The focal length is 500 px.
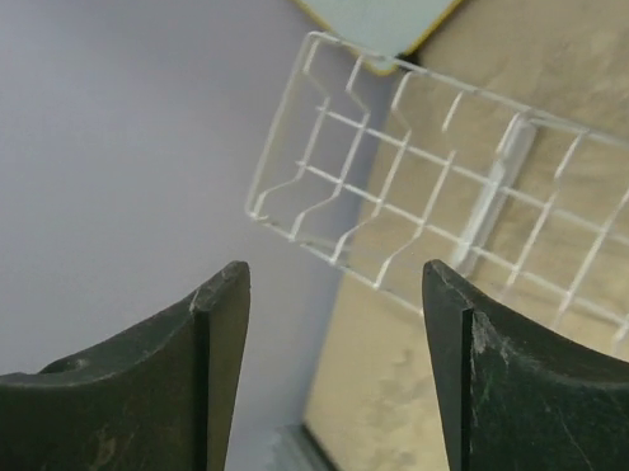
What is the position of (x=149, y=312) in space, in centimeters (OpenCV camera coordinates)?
(-20.6, 9.7, 63.7)

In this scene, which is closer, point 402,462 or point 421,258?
point 402,462

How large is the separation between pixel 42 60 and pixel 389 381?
51.3cm

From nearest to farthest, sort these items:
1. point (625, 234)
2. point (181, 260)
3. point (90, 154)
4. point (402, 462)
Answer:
point (625, 234), point (402, 462), point (90, 154), point (181, 260)

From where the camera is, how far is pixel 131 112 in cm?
58.9

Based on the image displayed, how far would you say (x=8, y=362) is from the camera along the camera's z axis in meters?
0.586

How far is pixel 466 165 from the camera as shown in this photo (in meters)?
0.493

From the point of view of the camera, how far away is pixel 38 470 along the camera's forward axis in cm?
5.4

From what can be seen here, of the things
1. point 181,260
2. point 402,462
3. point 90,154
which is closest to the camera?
point 402,462

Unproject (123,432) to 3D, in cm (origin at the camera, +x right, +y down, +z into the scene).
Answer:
(-2.4, 2.5, 6.5)

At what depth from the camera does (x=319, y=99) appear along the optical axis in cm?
66.7

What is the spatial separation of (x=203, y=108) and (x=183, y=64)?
5.7cm

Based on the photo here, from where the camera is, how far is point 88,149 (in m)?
0.579

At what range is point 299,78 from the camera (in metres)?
0.659

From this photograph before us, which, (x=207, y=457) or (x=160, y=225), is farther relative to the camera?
(x=160, y=225)

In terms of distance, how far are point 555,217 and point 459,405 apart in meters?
0.323

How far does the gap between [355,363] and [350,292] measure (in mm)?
93

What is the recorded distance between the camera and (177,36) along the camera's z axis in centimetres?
59.1

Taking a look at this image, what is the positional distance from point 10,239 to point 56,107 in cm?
15.5

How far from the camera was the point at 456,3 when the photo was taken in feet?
1.762

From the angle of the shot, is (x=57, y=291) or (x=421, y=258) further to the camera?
(x=57, y=291)

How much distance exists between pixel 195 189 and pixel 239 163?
0.215 ft

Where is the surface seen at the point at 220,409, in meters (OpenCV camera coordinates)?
(-0.021, 0.039, 0.114)
